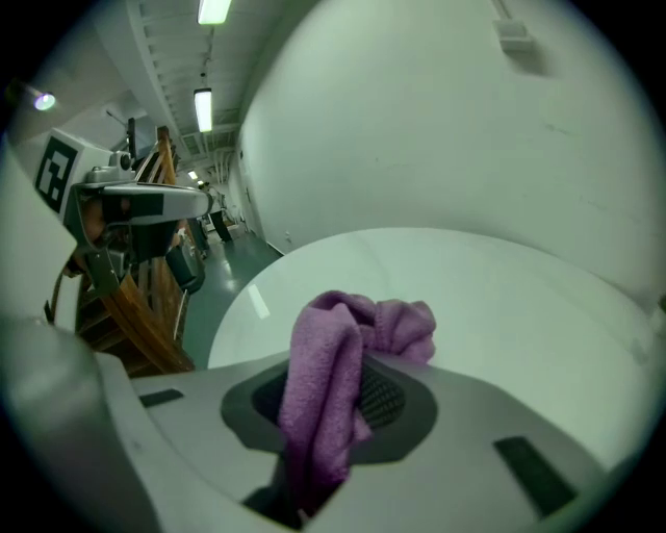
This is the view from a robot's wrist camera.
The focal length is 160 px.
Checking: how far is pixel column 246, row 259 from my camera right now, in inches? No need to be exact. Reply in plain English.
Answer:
About 92 in.
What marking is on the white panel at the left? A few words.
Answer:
Black-and-white square fiducial-style marker
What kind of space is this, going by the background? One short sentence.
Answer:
It's an indoor corridor-like space with pale walls and ceiling strip lights.
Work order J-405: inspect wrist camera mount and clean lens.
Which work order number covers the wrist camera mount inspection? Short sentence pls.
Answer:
The work order number is J-405.
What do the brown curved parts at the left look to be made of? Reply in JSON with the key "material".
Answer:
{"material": "wood"}
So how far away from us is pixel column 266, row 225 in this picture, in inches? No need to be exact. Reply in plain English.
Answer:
It's roughly 90 in from the lens.
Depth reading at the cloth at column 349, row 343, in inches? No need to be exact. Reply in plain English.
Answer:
I'd estimate 3 in.
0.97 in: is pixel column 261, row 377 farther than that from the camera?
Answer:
yes
